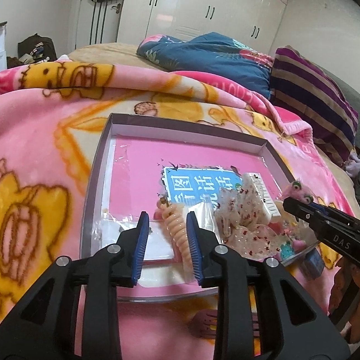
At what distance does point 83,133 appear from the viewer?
0.223 m

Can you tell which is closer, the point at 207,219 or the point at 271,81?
the point at 207,219

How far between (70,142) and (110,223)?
0.465 feet

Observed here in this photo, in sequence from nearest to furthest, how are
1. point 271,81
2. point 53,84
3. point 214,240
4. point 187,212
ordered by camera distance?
1. point 214,240
2. point 187,212
3. point 53,84
4. point 271,81

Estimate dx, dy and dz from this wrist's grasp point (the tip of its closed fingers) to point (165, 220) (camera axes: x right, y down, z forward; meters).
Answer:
(-0.003, 0.005, 0.023)

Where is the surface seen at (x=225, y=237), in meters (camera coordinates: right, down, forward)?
(0.046, 0.057, 0.158)

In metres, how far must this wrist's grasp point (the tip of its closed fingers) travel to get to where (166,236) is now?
0.032

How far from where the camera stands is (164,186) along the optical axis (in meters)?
0.206

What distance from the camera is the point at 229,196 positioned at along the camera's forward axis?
168 millimetres

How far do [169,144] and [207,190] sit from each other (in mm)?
97

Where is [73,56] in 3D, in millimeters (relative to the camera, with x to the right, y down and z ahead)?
(-515, -613, 553)

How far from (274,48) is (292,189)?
3.057 metres

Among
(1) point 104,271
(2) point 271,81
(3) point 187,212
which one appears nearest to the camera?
(1) point 104,271

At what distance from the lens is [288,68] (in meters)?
0.451

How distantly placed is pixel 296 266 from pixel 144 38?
8.736 ft

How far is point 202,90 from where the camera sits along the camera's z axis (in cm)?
38.3

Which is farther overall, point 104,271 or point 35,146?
point 35,146

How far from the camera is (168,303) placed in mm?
124

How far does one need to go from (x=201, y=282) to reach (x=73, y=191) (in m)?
0.167

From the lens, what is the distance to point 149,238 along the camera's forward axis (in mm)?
148

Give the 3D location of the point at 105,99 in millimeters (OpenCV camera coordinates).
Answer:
(-154, -169, 306)

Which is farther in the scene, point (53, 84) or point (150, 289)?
point (53, 84)

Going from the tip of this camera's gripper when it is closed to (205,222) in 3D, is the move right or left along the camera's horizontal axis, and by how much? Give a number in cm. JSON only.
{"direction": "right", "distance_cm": 3.5}

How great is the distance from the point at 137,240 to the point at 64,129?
23.4 centimetres

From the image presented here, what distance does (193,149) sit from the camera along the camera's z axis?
0.273 m

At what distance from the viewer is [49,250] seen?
11.7 cm

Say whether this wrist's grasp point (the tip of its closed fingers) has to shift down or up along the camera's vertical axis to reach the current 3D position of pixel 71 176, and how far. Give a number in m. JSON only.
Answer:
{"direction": "up", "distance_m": 0.037}
